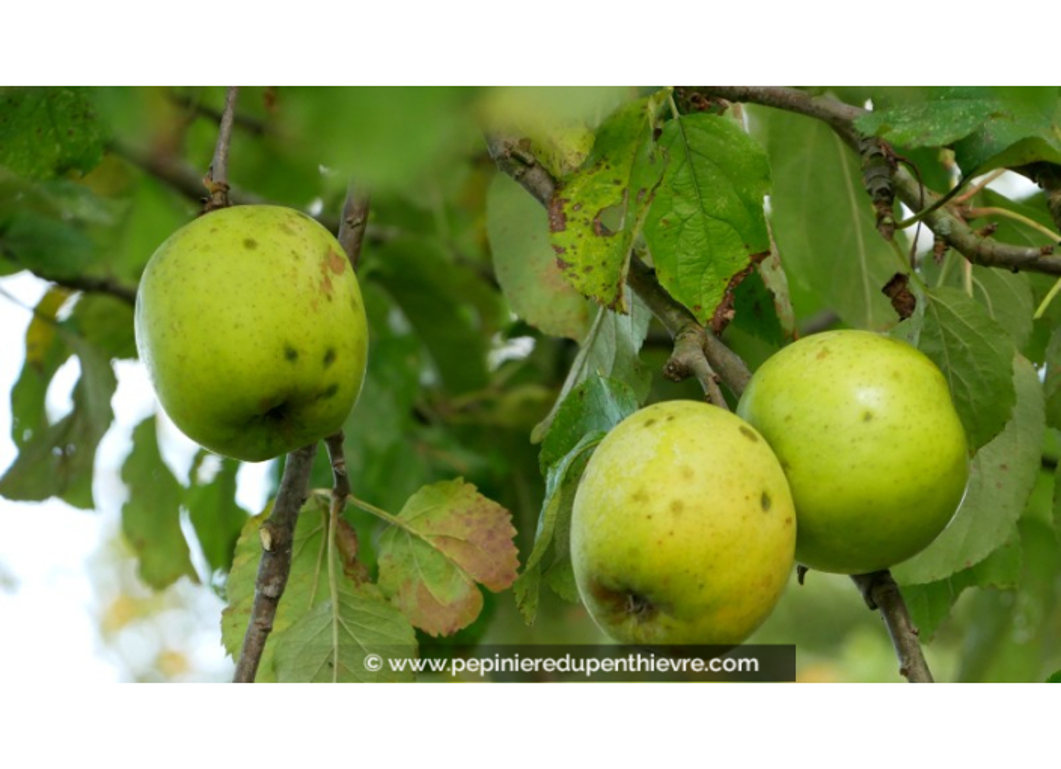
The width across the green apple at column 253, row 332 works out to 7.1 cm.
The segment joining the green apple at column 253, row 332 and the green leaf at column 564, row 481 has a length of 10.2 cm.
